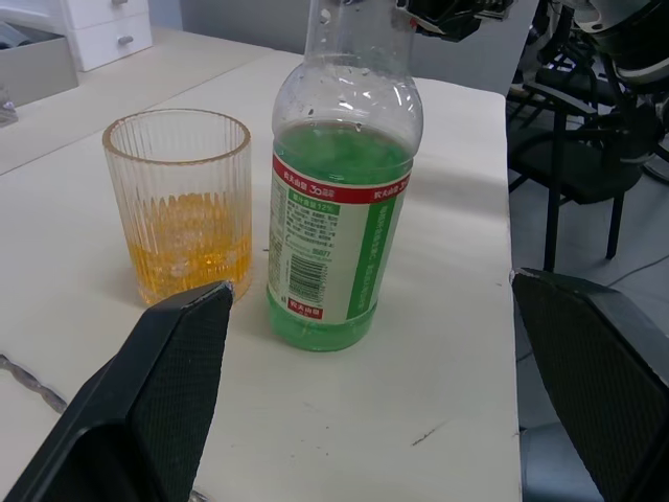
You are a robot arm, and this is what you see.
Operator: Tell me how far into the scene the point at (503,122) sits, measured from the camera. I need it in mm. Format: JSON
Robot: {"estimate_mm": 541}
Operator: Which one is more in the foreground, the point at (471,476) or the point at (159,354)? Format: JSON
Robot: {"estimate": "point at (159,354)"}
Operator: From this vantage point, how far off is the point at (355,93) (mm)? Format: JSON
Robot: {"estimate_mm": 153}
